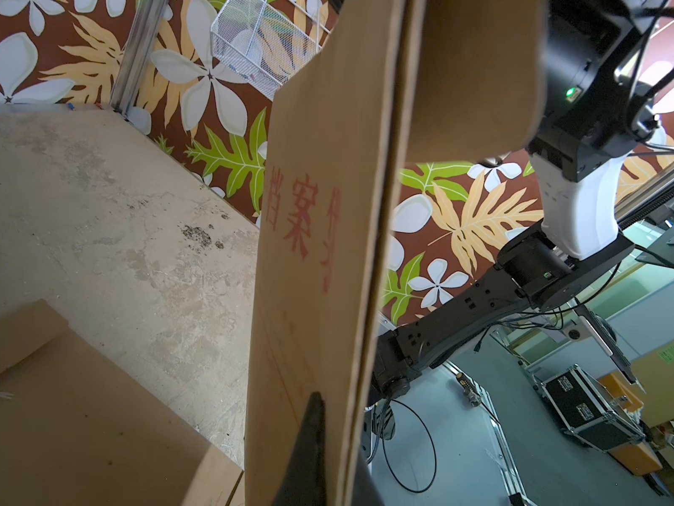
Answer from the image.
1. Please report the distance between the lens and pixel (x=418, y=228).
Approx. 0.708m.
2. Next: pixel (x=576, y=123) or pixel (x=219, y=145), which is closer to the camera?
Pixel (x=576, y=123).
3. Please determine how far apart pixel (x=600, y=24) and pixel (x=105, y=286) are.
Approx. 0.533m.
